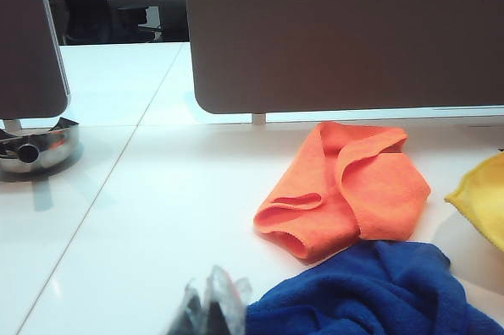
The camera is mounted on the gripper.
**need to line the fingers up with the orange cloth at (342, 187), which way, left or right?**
Right.

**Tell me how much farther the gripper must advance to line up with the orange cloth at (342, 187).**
25.8 centimetres.

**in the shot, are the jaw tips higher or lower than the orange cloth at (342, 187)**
Lower.

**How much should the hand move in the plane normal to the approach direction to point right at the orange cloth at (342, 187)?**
Right 10.9 centimetres, down 13.1 centimetres.

